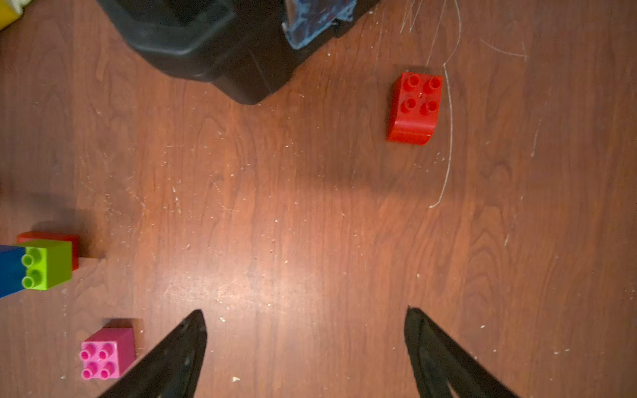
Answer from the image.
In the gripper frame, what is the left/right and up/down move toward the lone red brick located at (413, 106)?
Right 3.3 inches, up 2.6 inches.
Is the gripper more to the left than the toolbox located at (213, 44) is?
No.
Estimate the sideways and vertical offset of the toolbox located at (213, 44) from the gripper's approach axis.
Left 1.6 inches, up 3.9 inches.
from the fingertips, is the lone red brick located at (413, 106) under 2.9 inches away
No.
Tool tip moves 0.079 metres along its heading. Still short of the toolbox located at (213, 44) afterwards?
No.
